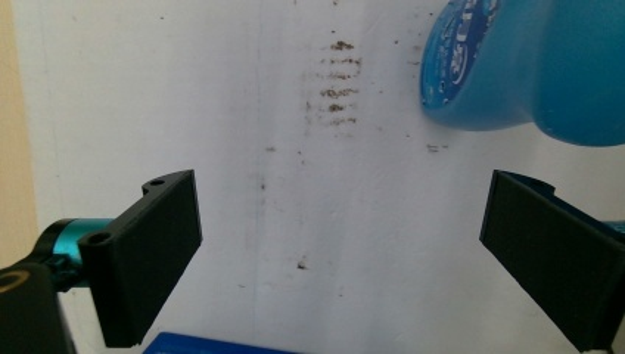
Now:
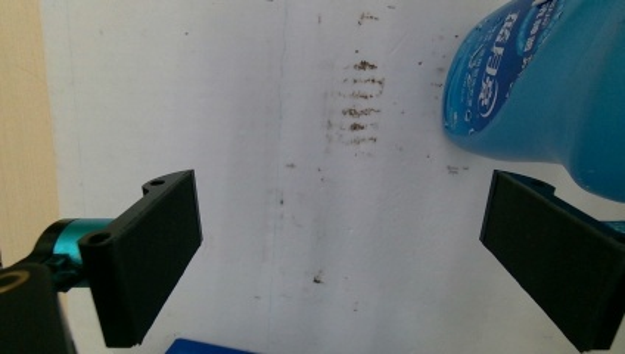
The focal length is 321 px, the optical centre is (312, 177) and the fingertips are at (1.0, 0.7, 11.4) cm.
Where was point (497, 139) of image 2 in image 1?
[469, 103]
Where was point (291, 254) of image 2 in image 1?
[274, 240]
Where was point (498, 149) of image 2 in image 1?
[471, 115]
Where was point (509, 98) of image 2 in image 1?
[477, 58]
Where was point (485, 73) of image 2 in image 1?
[456, 40]
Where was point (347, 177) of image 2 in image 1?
[327, 159]
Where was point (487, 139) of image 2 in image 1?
[460, 105]
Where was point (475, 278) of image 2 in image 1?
[458, 258]
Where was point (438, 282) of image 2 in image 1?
[422, 264]
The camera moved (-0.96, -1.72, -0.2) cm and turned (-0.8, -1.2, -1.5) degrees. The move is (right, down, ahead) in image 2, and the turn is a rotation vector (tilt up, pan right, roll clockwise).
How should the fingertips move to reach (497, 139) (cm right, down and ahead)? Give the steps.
Same point in image 1: (469, 103)
Lens distortion: small
With the camera's turn undone = (469, 103) rotated by (0.8, 1.2, 1.5) degrees = (480, 102)
Shift in y = 102 - 139 = -37 px
Pixels from centre = 102 - 177 = -75 px
Depth = (focal length * move down - pixels from centre * move ahead) / shift = (321 * (-1.72) - (-75) * (-0.2)) / (-37) = (-552.12 - 15) / (-37) = -567.12 / (-37) = 15.3 cm
Right of the camera = (x - centre x) * depth / focal length = (497 - 312) * 15.3 / 321 = 8.8 cm
Down from the camera = (y - centre y) * depth / focal length = (139 - 177) * 15.3 / 321 = -1.8 cm
From the fingertips = (right, down, depth) - fingertips = (8.8, -1.8, 15.3) - (1.0, 0.7, 11.4) = (7.8, -2.5, 3.9) cm
Between the fingers? no
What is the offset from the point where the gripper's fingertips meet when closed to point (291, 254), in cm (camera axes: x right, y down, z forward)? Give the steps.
Same point in image 1: (274, 240)
Lens distortion: small
With the camera's turn undone = (274, 240) rotated by (0.8, 1.2, 1.5) degrees = (279, 234)
Shift in y = 234 - 254 = -20 px
Pixels from centre = 234 - 177 = 57 px
Depth = (focal length * move down - pixels from centre * move ahead) / shift = (321 * (-1.72) - 57 * (-0.2)) / (-20) = (-552.12 - (-11.4)) / (-20) = -540.72 / (-20) = 27.0 cm
Right of the camera = (x - centre x) * depth / focal length = (291 - 312) * 27.0 / 321 = -1.8 cm
Down from the camera = (y - centre y) * depth / focal length = (254 - 177) * 27.0 / 321 = 6.5 cm
From the fingertips = (right, down, depth) - fingertips = (-1.8, 6.5, 27.0) - (1.0, 0.7, 11.4) = (-2.8, 5.8, 15.6) cm
Between the fingers? no
